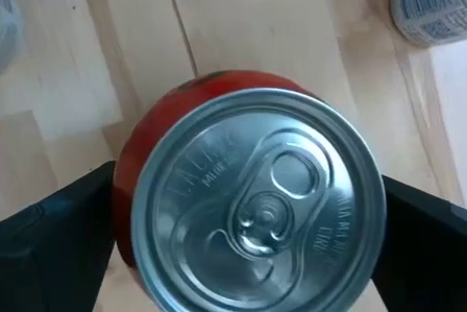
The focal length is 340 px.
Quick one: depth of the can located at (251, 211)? Roughly 7.5 centimeters.
